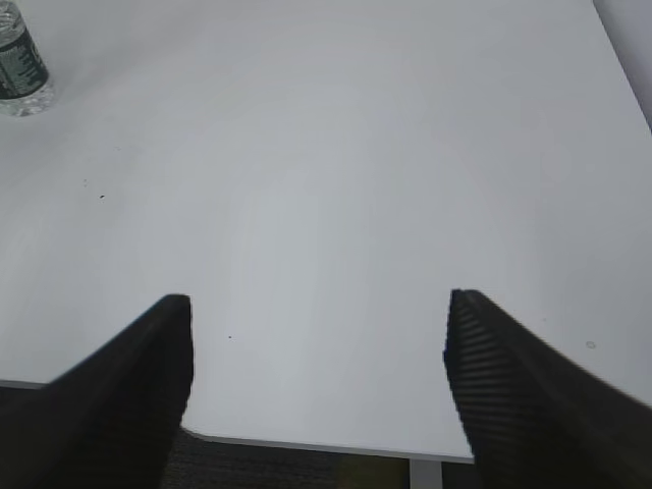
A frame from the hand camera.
depth of the surface at (538, 450)
(Unit: cm) Reply in plain English. Roughly 7.7 centimeters.
Please compare the surface at (17, 145) and the surface at (365, 294) and say which is nearer to the camera. Reply in plain English. The surface at (365, 294) is nearer.
depth of the surface at (397, 82)
(Unit: cm) Reply in plain English. I'd say 54.0 centimeters.
how far is the surface at (397, 82) from the surface at (365, 294) in real life
(Unit: cm) Reply in plain English. Estimated: 26.2 centimeters.
The surface at (266, 362) — depth (cm)? Reply in plain English. About 35.5 centimeters from the camera.
Estimate the camera's range to the surface at (523, 82). (Unit: cm) Reply in plain English. I'd estimate 54.5 centimeters.
